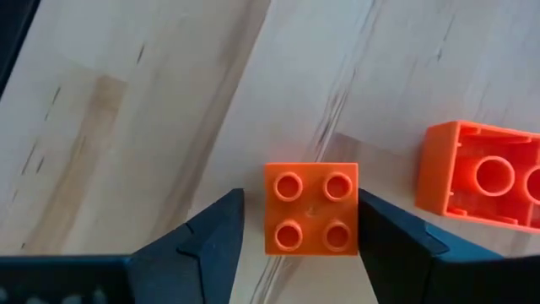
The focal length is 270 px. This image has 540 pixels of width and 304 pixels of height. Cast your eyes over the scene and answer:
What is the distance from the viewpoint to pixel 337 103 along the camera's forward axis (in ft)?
0.371

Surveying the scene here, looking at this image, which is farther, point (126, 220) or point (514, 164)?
point (126, 220)

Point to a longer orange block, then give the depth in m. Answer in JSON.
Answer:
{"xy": [488, 182], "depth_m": 0.091}

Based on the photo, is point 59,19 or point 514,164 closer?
point 514,164

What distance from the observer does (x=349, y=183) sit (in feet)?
0.292

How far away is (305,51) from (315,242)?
0.248 ft

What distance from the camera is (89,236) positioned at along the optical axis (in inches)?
4.47

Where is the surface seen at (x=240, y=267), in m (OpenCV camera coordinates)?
(-0.015, 0.047, 0.112)

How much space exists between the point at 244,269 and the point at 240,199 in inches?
1.44

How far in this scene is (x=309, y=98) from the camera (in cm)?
11.3

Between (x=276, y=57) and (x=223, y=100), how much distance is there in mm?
28

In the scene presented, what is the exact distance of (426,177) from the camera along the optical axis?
4.04 inches

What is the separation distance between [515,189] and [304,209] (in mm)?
70

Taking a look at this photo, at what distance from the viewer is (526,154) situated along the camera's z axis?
90 millimetres

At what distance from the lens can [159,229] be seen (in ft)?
0.372

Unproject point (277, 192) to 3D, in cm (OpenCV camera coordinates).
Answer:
(0.1, 1.3, 8.9)

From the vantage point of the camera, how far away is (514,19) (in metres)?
0.112
